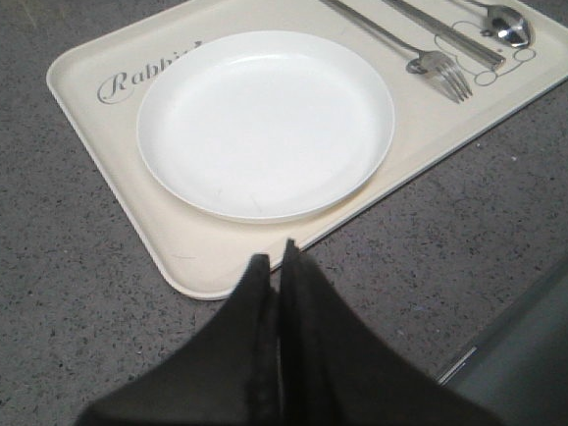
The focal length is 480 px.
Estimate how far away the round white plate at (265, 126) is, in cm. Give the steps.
Actual size ≈ 18.1 cm
Opposite edges: (137, 126), (393, 126)
Apparent size = 393 - 137 = 256 px
Distance = focal length · actual size / apparent size = 480 · 18.1 / 256 = 33.9 cm
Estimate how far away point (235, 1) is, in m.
0.460
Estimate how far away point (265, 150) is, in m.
0.347
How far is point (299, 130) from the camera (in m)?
0.356
